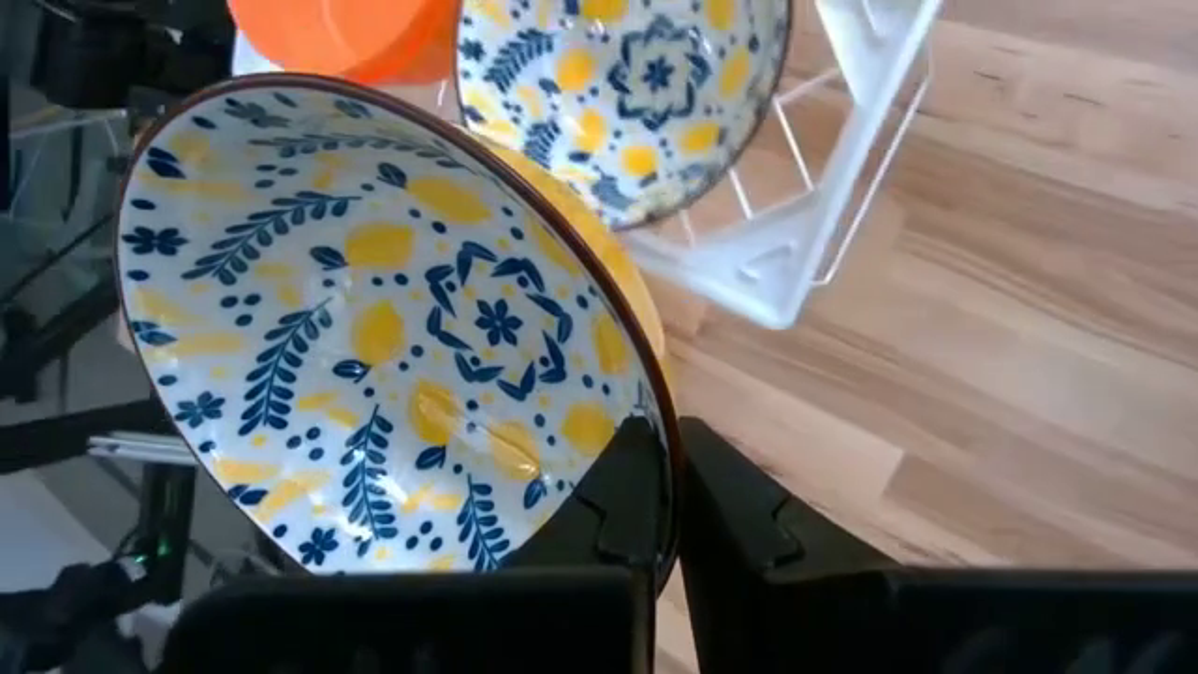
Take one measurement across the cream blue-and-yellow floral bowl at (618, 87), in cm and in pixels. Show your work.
Real span ≈ 10.5 cm
Edge pixels: (465, 115), (764, 115)
Span in pixels = 764 - 465 = 299 px
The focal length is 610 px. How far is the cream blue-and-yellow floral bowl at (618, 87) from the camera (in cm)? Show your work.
Distance from the camera = focal length * real span / span in pixels = 610 * 10.5 / 299 = 21.4 cm
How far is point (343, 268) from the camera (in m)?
0.141
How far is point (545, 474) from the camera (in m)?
0.145
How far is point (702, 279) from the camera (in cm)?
24.2
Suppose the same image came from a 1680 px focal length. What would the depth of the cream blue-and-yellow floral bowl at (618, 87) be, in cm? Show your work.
Distance from the camera = focal length * real span / span in pixels = 1680 * 10.5 / 299 = 59.0 cm
